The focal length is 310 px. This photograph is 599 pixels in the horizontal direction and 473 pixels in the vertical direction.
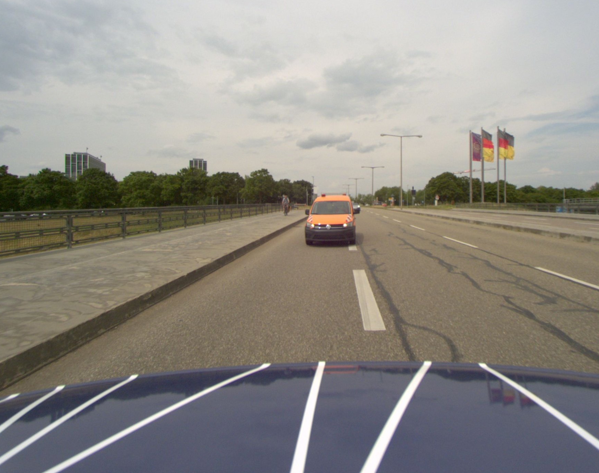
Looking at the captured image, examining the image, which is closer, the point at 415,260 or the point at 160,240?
the point at 415,260

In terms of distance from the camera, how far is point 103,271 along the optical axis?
7.08m

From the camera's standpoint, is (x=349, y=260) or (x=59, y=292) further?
(x=349, y=260)

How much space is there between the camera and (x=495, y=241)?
11.3m

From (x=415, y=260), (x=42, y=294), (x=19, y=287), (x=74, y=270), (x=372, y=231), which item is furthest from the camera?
(x=372, y=231)

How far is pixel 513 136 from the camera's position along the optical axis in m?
70.7

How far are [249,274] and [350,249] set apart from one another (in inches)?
180

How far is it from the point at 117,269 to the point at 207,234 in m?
6.53

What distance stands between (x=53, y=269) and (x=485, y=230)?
16576 millimetres

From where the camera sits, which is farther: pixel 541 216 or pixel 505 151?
pixel 505 151

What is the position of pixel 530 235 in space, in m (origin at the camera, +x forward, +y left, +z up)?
(11.97, -9.33, 0.02)

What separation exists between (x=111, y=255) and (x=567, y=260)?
1200cm

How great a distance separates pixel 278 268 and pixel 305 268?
694 millimetres

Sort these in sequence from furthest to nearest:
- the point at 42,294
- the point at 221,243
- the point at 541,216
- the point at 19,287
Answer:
the point at 541,216, the point at 221,243, the point at 19,287, the point at 42,294

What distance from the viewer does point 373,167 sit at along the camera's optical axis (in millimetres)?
75169

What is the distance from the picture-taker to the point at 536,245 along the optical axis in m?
10.2

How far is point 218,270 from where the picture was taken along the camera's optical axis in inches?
304

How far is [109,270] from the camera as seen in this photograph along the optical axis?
282 inches

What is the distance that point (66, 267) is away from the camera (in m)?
7.45

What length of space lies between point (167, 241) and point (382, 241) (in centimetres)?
820

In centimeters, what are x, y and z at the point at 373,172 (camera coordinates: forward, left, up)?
(7521, -1864, 1589)

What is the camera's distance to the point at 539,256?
8.28 m

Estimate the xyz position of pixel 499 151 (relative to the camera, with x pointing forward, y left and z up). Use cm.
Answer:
(6971, -4806, 2017)
